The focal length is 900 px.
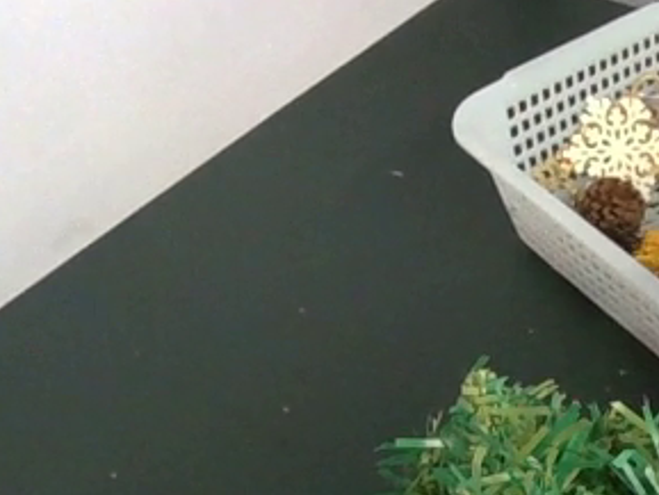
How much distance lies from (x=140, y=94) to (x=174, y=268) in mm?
129

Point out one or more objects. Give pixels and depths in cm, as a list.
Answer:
- basket [628, 274]: 45.3 cm

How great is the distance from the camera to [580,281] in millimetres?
559

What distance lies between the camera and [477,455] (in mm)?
173

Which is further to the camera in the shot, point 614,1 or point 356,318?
point 614,1

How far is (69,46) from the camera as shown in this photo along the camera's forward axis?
622 millimetres

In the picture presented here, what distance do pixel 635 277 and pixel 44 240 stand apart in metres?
0.422

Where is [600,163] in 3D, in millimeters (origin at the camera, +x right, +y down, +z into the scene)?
(191, -60, 615)

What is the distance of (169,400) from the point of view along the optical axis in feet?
1.894

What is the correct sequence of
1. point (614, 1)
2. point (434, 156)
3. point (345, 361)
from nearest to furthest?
point (345, 361)
point (434, 156)
point (614, 1)

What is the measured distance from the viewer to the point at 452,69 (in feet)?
2.598

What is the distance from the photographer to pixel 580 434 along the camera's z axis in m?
0.201

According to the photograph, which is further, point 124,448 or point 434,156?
point 434,156

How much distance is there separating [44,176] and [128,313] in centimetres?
11.1

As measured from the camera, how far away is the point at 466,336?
57.3 cm

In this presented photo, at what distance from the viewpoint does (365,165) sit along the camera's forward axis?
28.14 inches

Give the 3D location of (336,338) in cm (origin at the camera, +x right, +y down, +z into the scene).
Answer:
(0.6, 6.0, 59.1)

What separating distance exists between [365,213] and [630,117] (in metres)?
0.204
